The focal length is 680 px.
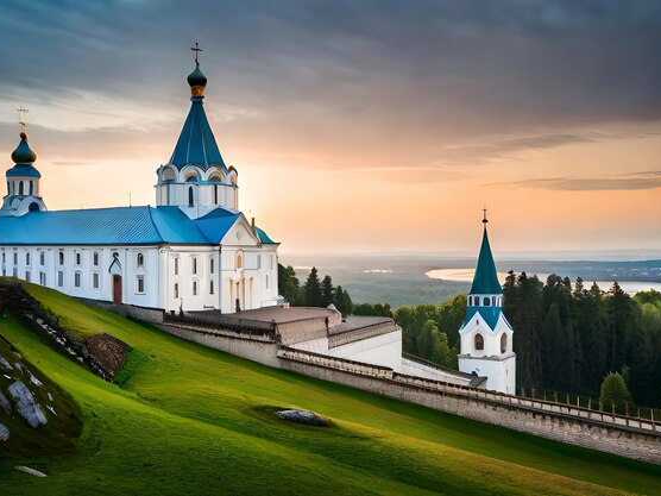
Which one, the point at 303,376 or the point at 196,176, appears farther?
the point at 196,176

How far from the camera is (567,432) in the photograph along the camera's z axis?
27.9 meters

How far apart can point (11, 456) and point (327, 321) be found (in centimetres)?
3060

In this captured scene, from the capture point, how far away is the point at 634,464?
25.9 m

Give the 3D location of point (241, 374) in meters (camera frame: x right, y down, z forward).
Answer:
(-3.96, 5.63, 30.18)

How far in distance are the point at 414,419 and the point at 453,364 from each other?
149 feet

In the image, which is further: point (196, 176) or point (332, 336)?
point (196, 176)

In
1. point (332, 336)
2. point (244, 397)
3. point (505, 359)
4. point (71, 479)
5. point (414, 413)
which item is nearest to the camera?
point (71, 479)

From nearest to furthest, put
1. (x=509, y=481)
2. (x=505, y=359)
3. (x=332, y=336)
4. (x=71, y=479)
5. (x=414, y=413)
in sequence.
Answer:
(x=71, y=479), (x=509, y=481), (x=414, y=413), (x=332, y=336), (x=505, y=359)

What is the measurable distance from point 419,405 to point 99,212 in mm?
31014

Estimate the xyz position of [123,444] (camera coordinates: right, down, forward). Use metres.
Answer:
(-4.71, 4.45, 15.30)

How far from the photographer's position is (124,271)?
47.1 metres

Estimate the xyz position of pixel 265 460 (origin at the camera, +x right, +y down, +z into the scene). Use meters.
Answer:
(-1.51, 4.96, 15.76)

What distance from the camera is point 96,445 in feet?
49.3

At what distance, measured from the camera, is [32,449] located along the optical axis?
13.9 m

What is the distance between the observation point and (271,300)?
5471cm

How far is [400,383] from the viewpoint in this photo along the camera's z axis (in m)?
32.4

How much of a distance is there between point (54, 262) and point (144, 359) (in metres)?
26.8

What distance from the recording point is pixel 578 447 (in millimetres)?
27418

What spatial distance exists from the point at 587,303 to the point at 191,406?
65703 mm

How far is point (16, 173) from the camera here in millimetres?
62401

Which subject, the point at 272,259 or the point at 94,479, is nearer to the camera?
the point at 94,479

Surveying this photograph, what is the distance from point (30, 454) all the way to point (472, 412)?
21.3 m
